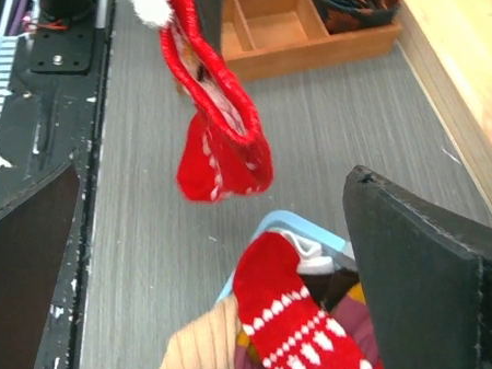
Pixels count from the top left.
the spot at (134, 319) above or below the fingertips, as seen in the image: below
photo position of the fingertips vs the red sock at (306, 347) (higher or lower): higher
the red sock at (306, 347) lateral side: right
